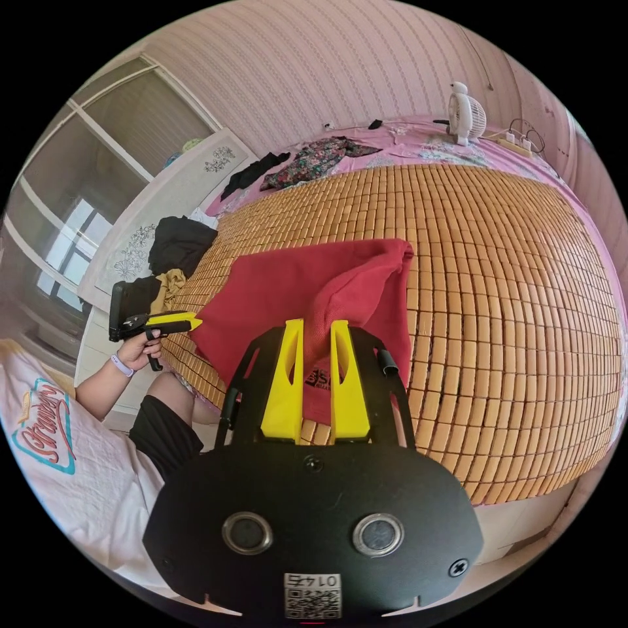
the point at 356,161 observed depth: 54.3cm.
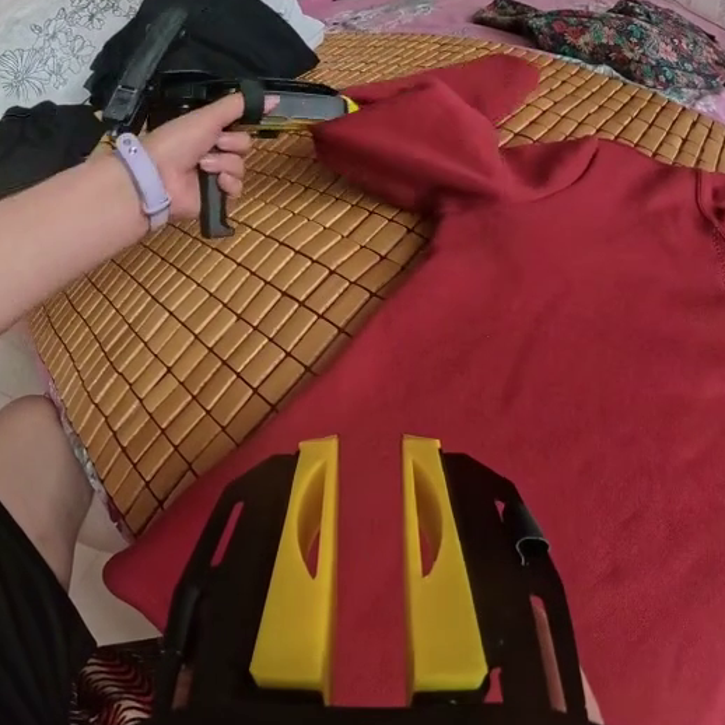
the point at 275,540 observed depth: 7.6cm.
